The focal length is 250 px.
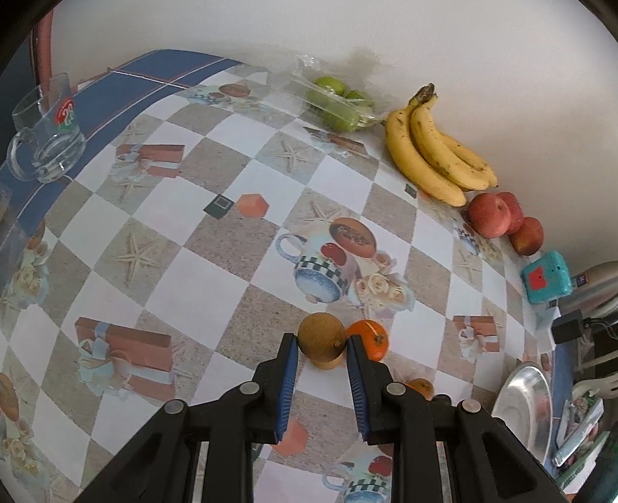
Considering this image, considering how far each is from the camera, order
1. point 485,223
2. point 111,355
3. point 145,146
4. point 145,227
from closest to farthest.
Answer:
point 111,355 < point 145,227 < point 145,146 < point 485,223

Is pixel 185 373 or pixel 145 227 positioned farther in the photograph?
pixel 145 227

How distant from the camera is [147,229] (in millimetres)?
191

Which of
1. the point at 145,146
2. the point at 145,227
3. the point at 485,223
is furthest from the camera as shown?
the point at 485,223

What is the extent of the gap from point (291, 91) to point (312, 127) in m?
0.069

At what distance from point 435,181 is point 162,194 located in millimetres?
334

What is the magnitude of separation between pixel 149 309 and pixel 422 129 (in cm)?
37.4

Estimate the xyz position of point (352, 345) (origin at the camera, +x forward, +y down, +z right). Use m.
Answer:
(0.108, 0.042, 0.020)

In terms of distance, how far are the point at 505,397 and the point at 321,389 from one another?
270mm

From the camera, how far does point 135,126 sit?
9.18 inches

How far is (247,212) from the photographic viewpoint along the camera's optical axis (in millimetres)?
228

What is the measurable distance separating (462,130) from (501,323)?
330 millimetres

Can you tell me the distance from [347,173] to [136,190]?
23.7 centimetres

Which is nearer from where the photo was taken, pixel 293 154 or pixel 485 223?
pixel 293 154

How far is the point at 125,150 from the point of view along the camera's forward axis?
219 mm

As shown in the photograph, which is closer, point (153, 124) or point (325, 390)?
point (325, 390)

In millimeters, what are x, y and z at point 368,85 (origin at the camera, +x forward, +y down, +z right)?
(362, -292, 100)

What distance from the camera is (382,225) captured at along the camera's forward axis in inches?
10.64

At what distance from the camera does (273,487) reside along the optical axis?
123mm

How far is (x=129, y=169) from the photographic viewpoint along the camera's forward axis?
0.210 m

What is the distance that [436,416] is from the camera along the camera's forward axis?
0.194 feet

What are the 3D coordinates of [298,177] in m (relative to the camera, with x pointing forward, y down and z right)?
(0.265, -0.080, -0.011)

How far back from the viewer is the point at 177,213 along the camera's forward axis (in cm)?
20.6
